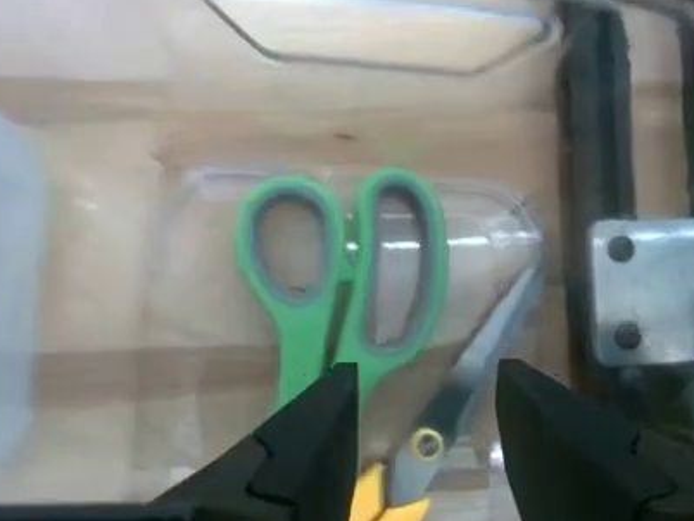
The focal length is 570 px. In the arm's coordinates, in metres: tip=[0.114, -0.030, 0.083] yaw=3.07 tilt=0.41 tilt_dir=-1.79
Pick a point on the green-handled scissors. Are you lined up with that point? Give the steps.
Green-handled scissors: at (302, 309)
Spot straight below the gripper: (395, 357)
Gap right in the image ≈ -0.034 m
Gap up in the image ≈ 0.018 m
Image right, in the arm's axes = (cos(yaw), sin(yaw)) = (cos(3.07), sin(3.07)) = (-0.997, 0.072)
Image up, in the arm's axes = (-sin(yaw), cos(yaw)) = (-0.072, -0.997)
Move = gap right × image right + gap up × image up = -0.034 × (-0.997, 0.072) + 0.018 × (-0.072, -0.997) = (0.033, -0.020) m
Target = tip + move = (0.114, -0.030) + (0.033, -0.020) = (0.147, -0.050) m
Distance to move = √(0.033² + (-0.020)²) = 0.039 m
Lined up (within 0.02 m)? 0.039 ≥ 0.02, so no
